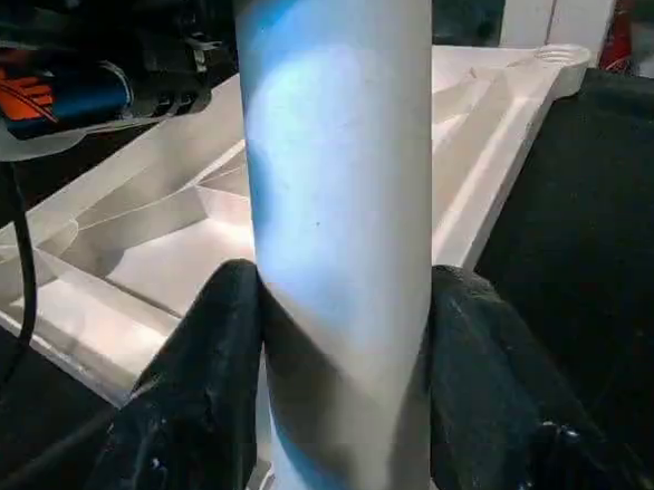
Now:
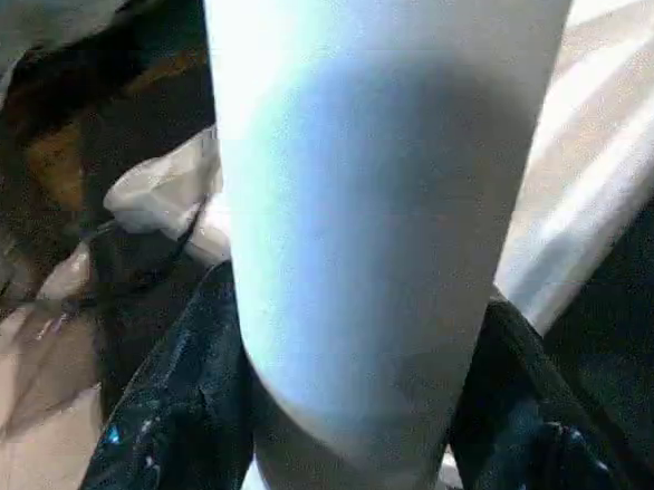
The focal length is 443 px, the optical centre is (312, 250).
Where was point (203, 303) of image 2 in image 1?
on the gripper
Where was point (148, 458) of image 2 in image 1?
on the gripper
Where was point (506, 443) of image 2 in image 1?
on the gripper
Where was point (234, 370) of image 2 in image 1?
on the gripper
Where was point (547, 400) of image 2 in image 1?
on the gripper
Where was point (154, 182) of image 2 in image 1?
out of view
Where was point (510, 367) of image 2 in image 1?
on the gripper
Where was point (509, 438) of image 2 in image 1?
on the gripper
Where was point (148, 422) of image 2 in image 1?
on the gripper
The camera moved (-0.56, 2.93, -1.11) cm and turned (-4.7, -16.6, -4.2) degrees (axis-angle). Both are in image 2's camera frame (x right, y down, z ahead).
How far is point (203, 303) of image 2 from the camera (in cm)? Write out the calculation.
Match in image 1: it moves with the camera, so can't triangulate
Estimated depth ≈ 7.2 cm
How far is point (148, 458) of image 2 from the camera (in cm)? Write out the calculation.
Match in image 1: it moves with the camera, so can't triangulate
Estimated depth ≈ 4.9 cm
